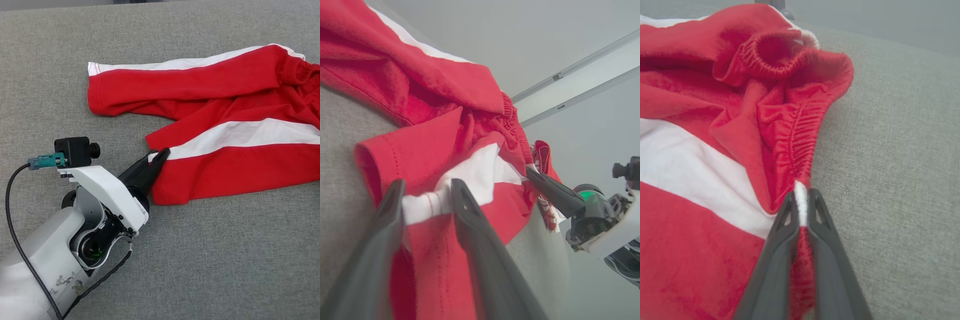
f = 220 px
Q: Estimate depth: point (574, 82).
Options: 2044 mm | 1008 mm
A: 1008 mm
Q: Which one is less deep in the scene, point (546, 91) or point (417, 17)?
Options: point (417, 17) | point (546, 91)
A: point (417, 17)
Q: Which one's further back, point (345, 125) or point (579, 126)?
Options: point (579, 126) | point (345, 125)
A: point (579, 126)
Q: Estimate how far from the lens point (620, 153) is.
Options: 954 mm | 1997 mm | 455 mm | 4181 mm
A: 954 mm
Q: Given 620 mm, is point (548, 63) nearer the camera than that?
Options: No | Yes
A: No
